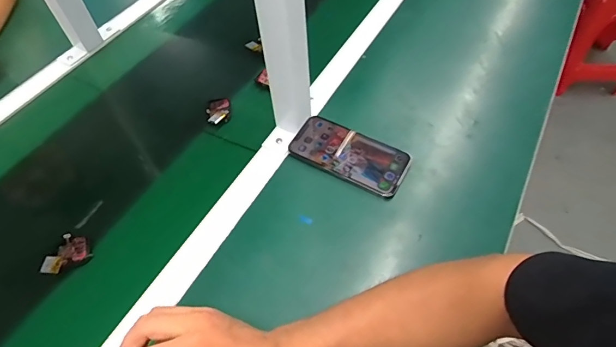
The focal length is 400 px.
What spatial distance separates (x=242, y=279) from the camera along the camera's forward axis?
0.47m

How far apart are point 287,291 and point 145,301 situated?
178 mm

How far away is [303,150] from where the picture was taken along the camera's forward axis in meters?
0.55

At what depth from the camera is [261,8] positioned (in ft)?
1.41

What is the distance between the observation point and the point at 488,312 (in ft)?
1.15

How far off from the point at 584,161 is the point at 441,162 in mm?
1027

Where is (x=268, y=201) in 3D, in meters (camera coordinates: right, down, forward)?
(-0.050, 0.035, 0.506)

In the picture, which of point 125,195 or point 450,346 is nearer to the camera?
point 450,346

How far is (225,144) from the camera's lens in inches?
22.77

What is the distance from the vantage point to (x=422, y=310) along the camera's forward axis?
35.6cm

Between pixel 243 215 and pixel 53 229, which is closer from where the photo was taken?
pixel 243 215

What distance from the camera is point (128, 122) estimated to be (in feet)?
2.86

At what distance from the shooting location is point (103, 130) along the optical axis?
1009mm

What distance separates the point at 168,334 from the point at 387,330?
7.36 inches

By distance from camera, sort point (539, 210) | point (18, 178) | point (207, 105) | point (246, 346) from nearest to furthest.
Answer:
point (246, 346) < point (207, 105) < point (18, 178) < point (539, 210)

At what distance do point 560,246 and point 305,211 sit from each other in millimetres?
1009

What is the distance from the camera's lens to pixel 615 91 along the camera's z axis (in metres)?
1.40

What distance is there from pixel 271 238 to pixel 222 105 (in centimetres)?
23.7

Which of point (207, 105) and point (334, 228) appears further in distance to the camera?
point (207, 105)

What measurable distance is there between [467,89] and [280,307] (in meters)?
0.41

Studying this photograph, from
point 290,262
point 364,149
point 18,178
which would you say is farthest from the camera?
point 18,178

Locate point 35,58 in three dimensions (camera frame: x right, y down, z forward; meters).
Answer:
(-0.609, -0.258, 0.895)

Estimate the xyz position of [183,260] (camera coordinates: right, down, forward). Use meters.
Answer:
(-0.160, 0.111, 0.512)
